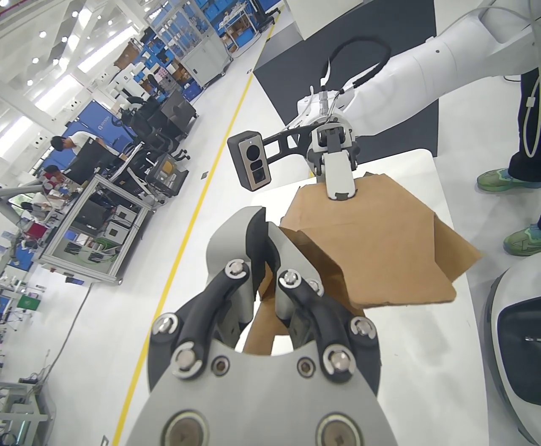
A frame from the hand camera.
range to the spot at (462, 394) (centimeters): 28.4
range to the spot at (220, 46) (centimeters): 512.5
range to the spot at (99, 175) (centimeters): 258.7
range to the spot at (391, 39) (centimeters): 71.9
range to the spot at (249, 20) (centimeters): 512.1
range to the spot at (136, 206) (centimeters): 299.8
